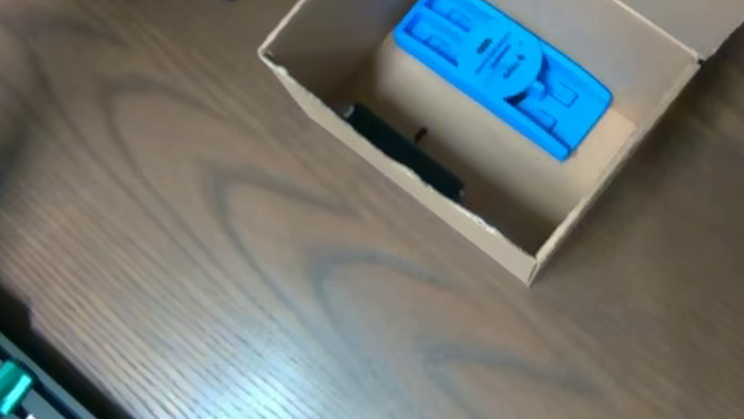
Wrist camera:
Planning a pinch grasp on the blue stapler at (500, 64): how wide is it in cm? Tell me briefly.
5 cm
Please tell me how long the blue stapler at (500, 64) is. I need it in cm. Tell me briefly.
14 cm end to end.
